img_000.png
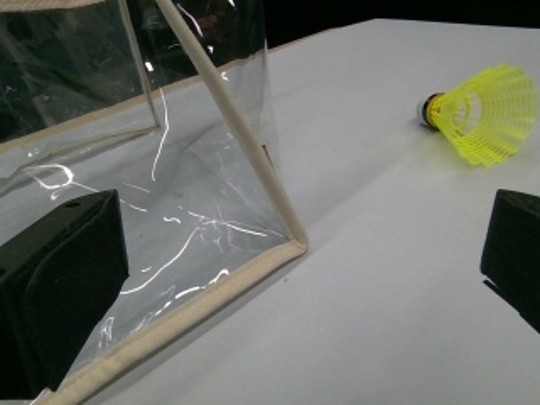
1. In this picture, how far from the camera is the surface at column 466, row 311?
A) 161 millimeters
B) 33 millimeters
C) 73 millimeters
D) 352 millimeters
A
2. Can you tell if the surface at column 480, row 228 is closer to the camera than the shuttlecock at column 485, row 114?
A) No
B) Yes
B
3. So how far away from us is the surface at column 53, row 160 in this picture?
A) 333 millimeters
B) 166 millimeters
A
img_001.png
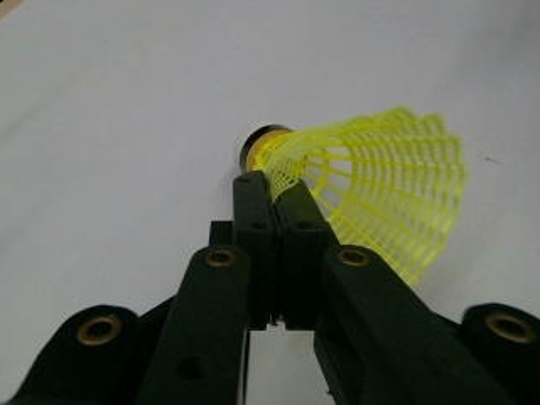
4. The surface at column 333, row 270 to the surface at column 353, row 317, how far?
11 millimeters
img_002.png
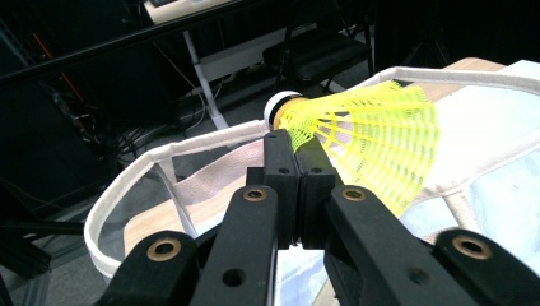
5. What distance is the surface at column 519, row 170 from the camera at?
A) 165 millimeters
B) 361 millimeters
B
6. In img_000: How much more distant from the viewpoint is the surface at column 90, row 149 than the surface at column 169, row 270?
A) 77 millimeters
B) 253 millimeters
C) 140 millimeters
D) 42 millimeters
C
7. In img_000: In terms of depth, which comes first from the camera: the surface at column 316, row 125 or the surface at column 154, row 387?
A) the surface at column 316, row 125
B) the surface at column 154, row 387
B
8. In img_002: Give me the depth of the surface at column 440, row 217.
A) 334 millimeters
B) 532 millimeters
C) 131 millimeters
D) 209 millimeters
A
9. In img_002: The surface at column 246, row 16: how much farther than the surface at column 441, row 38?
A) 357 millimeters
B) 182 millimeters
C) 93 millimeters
A
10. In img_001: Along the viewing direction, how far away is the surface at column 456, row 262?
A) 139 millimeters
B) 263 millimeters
A
